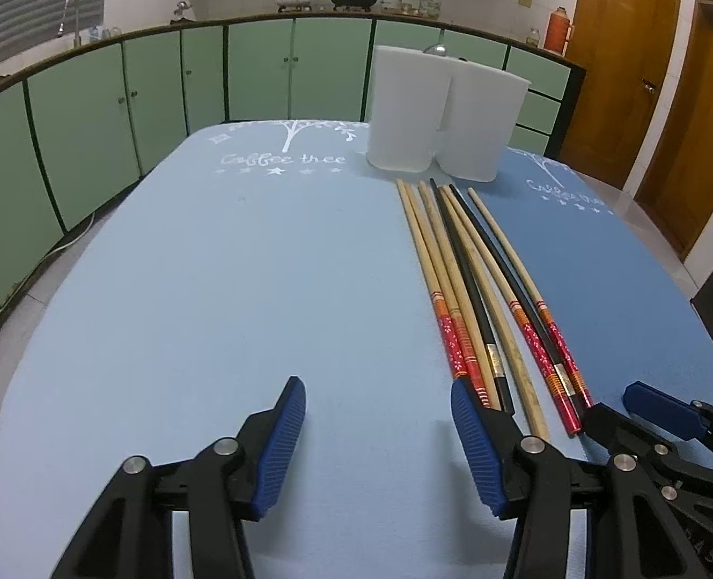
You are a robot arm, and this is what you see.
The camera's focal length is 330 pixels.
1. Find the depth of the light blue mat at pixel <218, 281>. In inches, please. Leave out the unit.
7.4
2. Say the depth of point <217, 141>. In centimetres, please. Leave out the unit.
35.4
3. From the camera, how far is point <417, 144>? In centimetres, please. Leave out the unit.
29.5
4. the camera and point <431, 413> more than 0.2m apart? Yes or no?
no
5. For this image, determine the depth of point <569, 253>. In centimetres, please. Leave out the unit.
24.3
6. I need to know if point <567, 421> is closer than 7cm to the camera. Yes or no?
no
